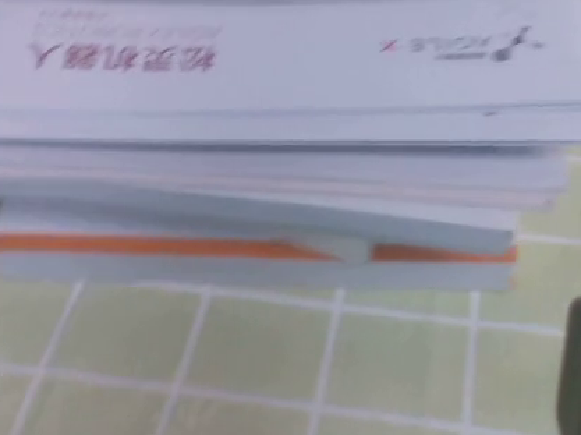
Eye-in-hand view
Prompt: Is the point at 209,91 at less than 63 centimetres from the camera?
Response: yep

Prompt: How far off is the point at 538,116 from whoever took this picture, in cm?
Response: 26.2 centimetres

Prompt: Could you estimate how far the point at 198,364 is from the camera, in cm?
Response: 28.5 centimetres

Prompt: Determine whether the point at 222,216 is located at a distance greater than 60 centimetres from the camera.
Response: nope

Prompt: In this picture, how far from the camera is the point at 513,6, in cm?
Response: 28.7 centimetres

